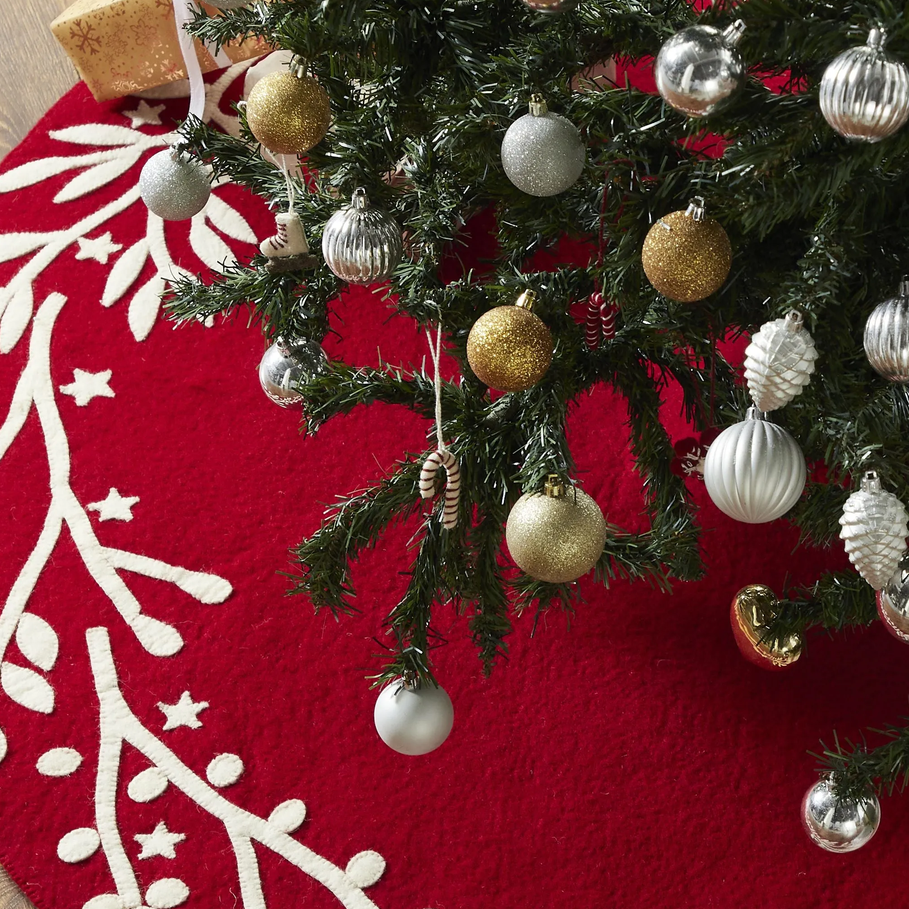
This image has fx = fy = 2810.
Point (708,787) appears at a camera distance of 2.09 metres.
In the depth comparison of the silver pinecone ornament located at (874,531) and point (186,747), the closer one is the silver pinecone ornament located at (874,531).
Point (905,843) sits 2.05 metres from the camera.
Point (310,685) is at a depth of 2.19 metres.
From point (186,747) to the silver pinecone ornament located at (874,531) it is 0.71 metres.
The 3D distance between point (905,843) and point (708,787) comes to 0.15 metres.
